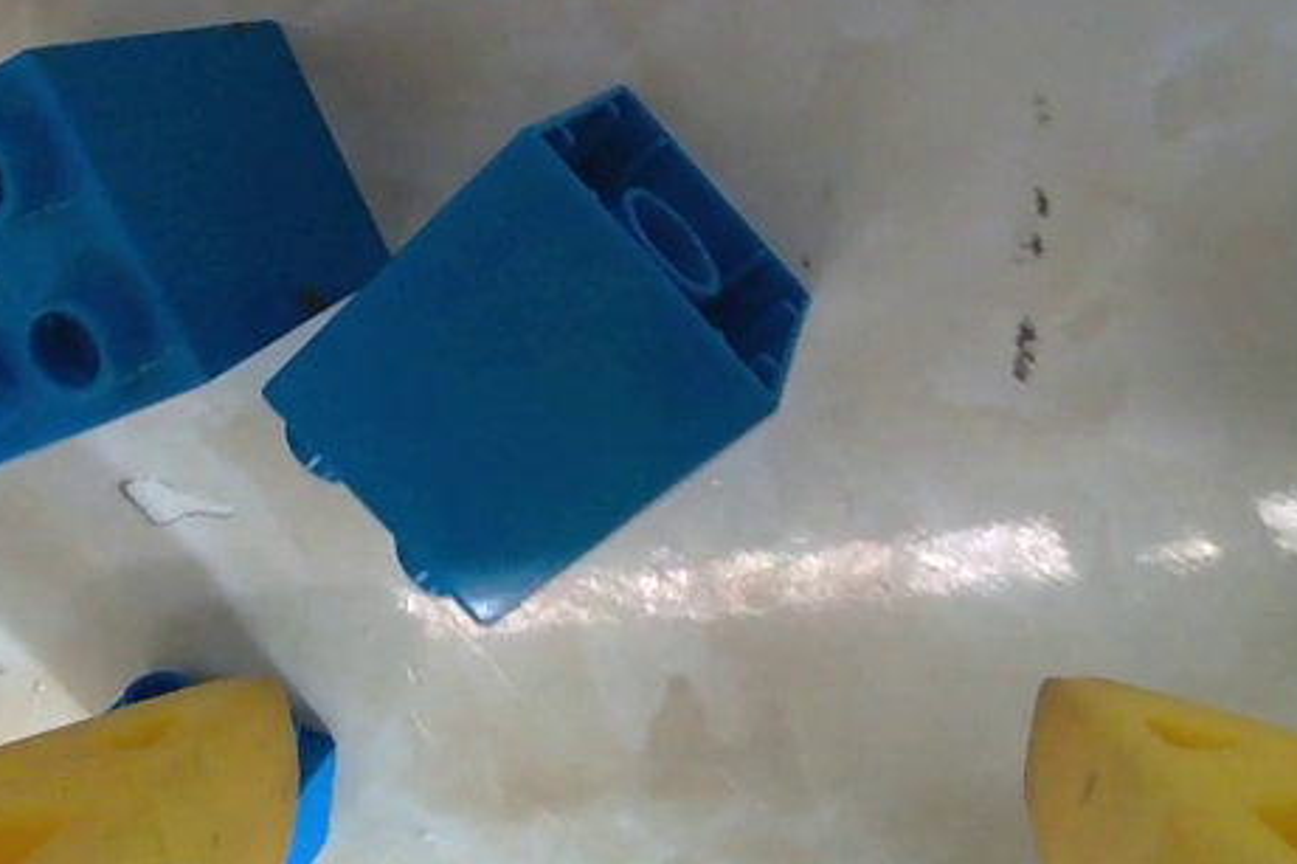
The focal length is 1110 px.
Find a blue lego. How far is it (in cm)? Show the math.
Pixel: (102, 220)
Opposite edges: (3, 63), (169, 395)
Apparent size = √((169 − 3)² + (395 − 63)²) = 371 px
True size ≈ 3.1 cm
Depth = focal length × true size ÷ apparent size = 1110 × 3.1 ÷ 371 = 9.3 cm
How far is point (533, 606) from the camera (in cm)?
14.3
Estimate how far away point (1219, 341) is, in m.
0.11
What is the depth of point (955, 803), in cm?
13.8
